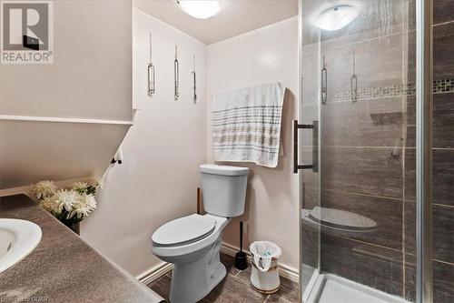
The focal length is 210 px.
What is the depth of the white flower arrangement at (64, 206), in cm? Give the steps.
Endpoints: (29, 190), (98, 190)
True size: about 31.8 cm
Apparent size = 98 - 29 = 69 px
Distance from the camera = focal length * true size / apparent size = 210 * 31.8 / 69 = 96.8 cm
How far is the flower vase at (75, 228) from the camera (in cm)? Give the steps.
Endpoints: (78, 222), (78, 235)
True size: about 6.4 cm
Apparent size = 235 - 222 = 13 px
Distance from the camera = focal length * true size / apparent size = 210 * 6.4 / 13 = 103.4 cm
